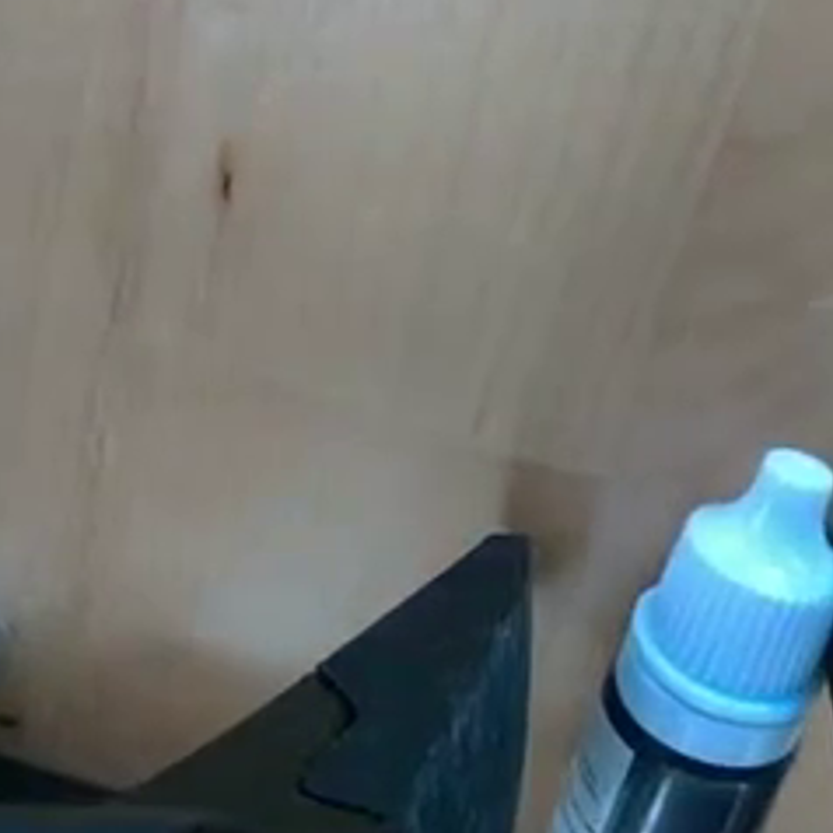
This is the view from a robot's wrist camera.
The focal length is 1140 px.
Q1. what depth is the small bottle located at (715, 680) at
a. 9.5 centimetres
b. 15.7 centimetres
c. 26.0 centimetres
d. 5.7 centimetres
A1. a

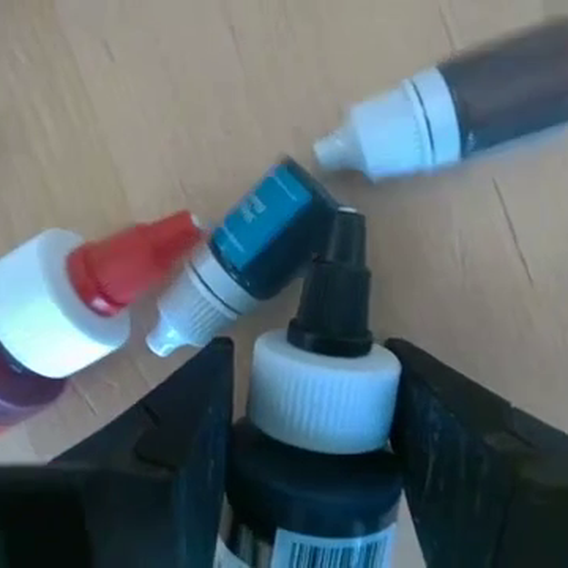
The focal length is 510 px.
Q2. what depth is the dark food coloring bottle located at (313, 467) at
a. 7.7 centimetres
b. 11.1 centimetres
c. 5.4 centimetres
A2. a

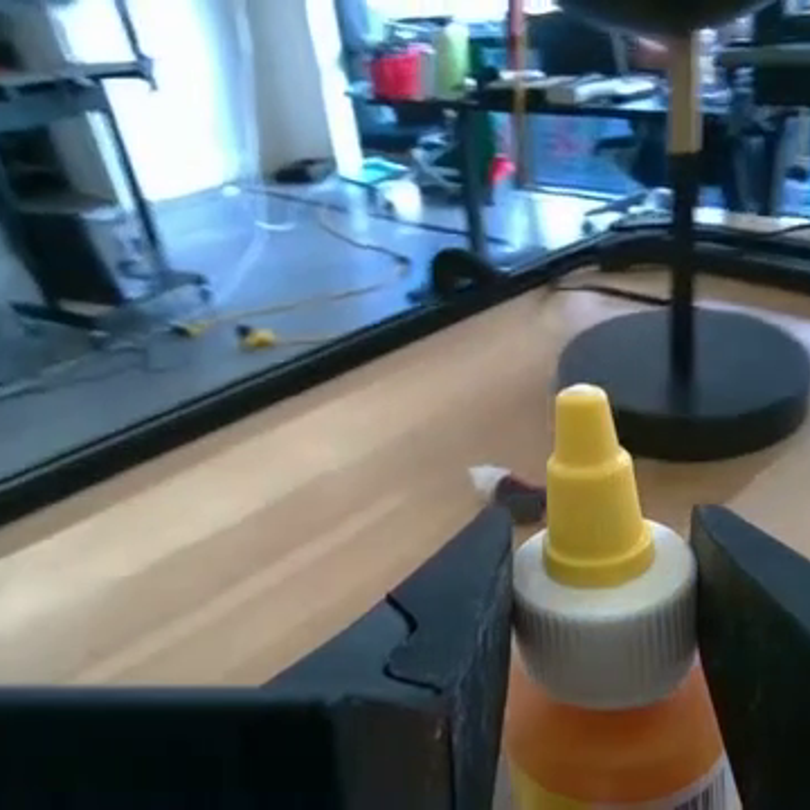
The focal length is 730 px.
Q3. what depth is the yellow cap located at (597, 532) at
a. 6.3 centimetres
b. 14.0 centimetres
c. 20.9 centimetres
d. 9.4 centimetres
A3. d

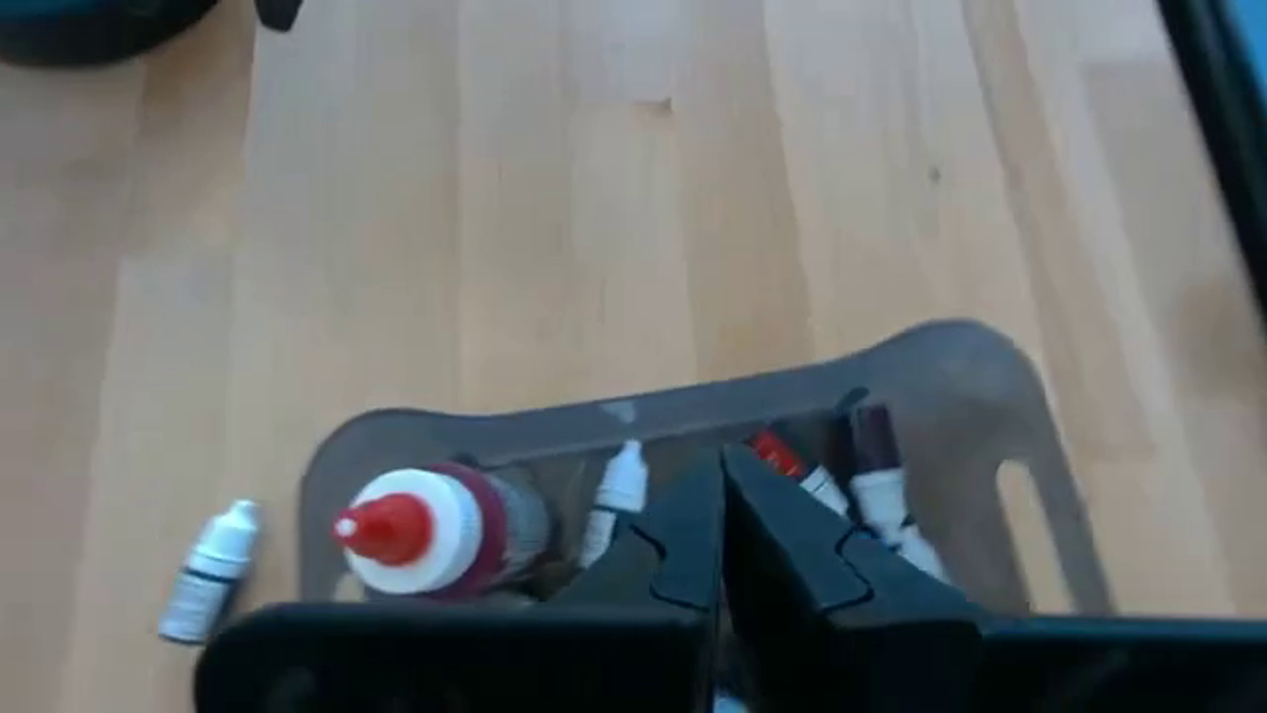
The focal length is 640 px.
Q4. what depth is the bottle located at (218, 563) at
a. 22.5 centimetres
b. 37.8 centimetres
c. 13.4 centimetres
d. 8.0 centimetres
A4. a

